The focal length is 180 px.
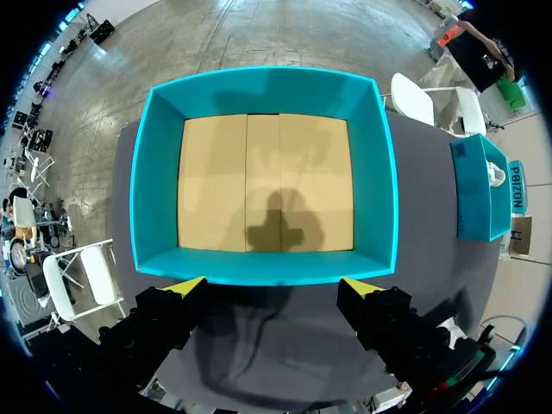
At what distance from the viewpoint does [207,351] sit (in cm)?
34.1

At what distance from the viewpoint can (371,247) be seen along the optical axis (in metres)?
0.268

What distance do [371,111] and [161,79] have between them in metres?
1.863

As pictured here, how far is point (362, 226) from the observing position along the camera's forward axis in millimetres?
302

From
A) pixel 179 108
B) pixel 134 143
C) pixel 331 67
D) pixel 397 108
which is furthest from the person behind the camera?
pixel 331 67

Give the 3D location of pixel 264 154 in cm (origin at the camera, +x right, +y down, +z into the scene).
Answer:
(-1.9, -10.9, 33.9)

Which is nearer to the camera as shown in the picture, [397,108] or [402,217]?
[402,217]

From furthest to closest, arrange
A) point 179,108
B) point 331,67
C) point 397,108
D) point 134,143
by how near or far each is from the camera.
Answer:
point 331,67 > point 397,108 > point 134,143 > point 179,108

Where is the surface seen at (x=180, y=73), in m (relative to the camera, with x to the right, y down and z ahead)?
(-0.847, -1.245, 1.132)

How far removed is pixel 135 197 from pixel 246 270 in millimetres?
192

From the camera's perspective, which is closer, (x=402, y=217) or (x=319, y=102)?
(x=319, y=102)

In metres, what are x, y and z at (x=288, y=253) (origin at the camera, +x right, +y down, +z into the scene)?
(0.026, 0.078, 0.334)

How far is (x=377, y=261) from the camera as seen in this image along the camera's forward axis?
243 millimetres

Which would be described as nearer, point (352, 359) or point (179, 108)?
point (179, 108)

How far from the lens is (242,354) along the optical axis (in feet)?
1.121

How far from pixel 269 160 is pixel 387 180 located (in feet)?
0.702

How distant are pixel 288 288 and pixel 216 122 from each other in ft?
1.224

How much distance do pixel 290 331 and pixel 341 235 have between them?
0.796 feet

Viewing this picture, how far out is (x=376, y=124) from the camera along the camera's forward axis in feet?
0.734

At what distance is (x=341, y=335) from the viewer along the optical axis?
13.52 inches

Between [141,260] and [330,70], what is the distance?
0.400m

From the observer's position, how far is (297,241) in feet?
1.109

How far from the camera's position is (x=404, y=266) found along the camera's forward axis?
0.345 metres
